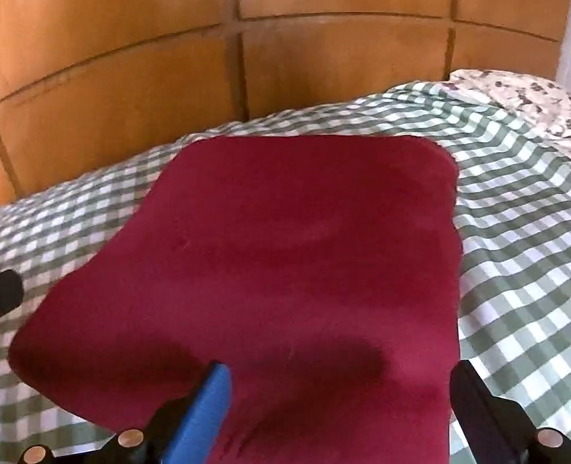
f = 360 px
checking depth order, the surface at column 316, row 404 or the surface at column 316, row 267 nearer the camera? Reply in plain English.
=> the surface at column 316, row 404
how far away is the surface at column 308, row 52 from the camera in this shot
Reply in plain English.
=> 608 millimeters.
Estimate the distance from the camera to the surface at column 396, row 377. Reply in plain English.
=> I'd say 138 millimeters.
